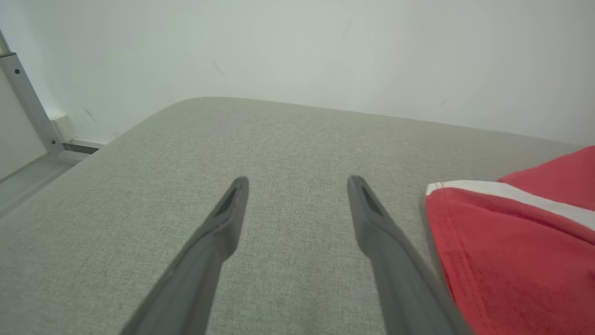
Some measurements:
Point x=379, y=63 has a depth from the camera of 59.5cm.
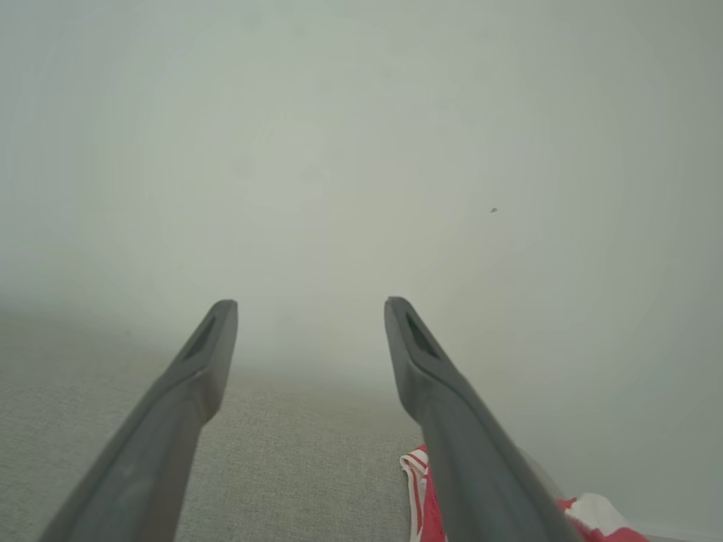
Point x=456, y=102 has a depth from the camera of 41.2cm.
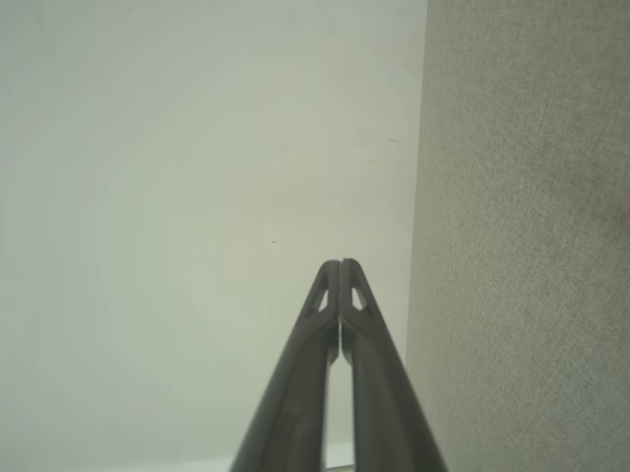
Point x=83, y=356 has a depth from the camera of 50.3cm.
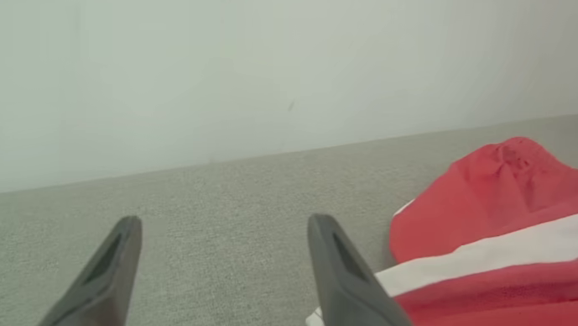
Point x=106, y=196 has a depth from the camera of 34.2cm.
